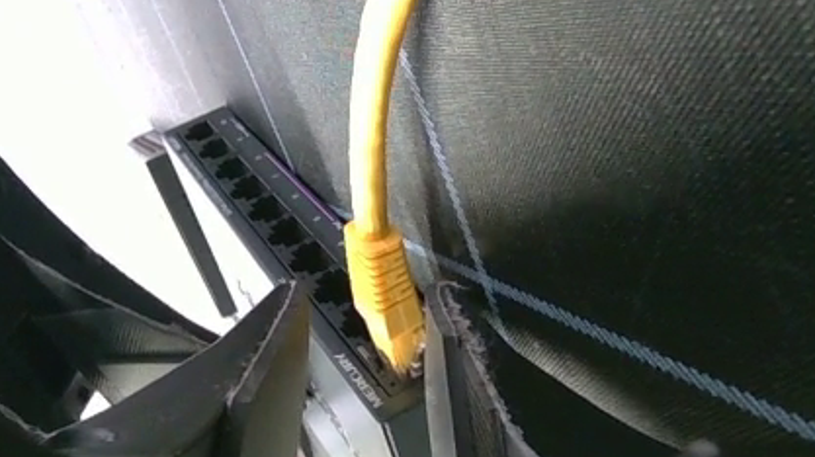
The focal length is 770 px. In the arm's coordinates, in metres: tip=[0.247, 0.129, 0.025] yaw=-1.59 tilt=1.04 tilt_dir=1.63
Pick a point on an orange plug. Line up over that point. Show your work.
Orange plug: pixel (386, 293)
Spot straight below the gripper: (372, 295)
Gap right in the picture ≈ 0.002 m
Gap up in the picture ≈ 0.002 m
Picture right, in the arm's axes = (cos(yaw), sin(yaw)) = (cos(-1.59), sin(-1.59)) = (-0.019, -1.000)
Picture up, in the arm's axes = (-sin(yaw), cos(yaw)) = (1.000, -0.019)
Move = gap right · picture right + gap up · picture up = 0.002 · (-0.019, -1.000) + 0.002 · (1.000, -0.019) = (0.002, -0.002) m
Target = tip + move = (0.247, 0.129) + (0.002, -0.002) = (0.249, 0.127) m
Length of the move = √(0.002² + (-0.002)²) = 0.003 m
Already lined up (within 0.02 m)? 0.003 < 0.02, so yes
